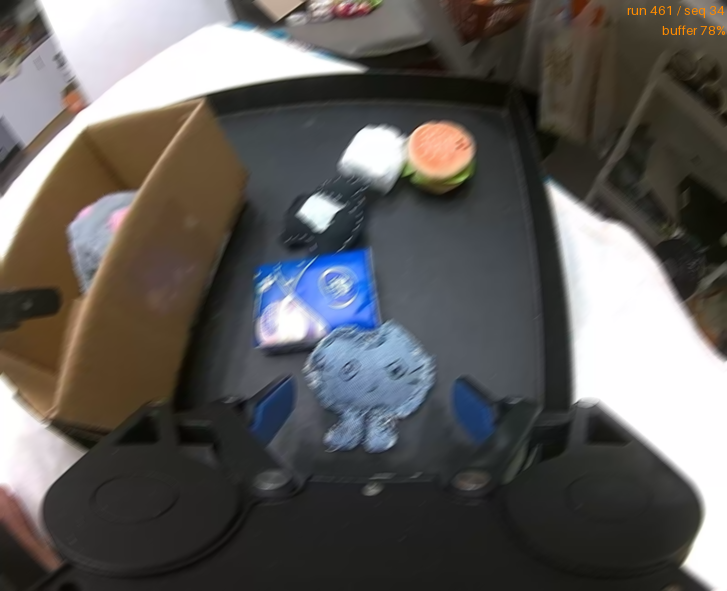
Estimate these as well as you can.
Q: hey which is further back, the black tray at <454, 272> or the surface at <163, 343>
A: The black tray at <454, 272>
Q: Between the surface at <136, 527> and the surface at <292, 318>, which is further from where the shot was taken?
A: The surface at <292, 318>
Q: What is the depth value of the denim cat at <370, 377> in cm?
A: Approx. 16.4 cm
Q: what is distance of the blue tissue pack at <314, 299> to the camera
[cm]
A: Approx. 18.8 cm
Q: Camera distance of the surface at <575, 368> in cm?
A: Approx. 17.3 cm
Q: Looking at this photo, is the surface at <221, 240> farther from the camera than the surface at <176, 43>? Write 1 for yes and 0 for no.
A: 0
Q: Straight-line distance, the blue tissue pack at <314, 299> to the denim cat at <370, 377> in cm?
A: Approx. 5.5 cm
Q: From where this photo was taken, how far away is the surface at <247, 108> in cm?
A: Approx. 30.3 cm
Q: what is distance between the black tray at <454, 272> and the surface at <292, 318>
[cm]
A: Approx. 10.4 cm
